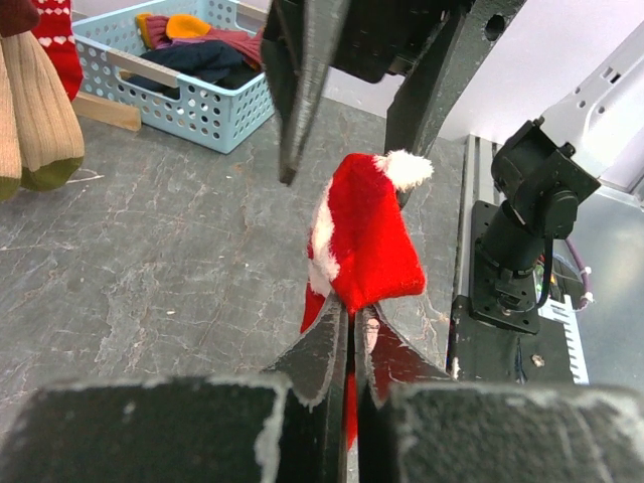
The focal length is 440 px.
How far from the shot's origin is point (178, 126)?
51.3 centimetres

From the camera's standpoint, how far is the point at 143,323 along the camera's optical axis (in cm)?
33.8

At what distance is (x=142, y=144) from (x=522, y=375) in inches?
18.04

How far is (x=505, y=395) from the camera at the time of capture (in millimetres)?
32

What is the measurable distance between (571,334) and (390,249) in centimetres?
37.8

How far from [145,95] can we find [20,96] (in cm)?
17.6

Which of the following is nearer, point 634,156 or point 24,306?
point 24,306

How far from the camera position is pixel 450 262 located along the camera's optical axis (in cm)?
45.9

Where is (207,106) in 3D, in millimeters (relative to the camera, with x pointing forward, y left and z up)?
(483, 122, 147)

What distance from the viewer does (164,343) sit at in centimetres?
32.9

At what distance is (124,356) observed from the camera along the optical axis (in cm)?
31.6

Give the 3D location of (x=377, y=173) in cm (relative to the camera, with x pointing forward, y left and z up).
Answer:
(13.6, -1.8, 2.1)

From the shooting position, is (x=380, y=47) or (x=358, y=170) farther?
(x=380, y=47)

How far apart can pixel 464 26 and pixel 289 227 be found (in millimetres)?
312

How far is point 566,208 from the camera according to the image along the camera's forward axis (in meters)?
0.365

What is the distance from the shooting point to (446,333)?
0.385 meters

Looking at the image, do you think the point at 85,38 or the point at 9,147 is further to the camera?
the point at 85,38
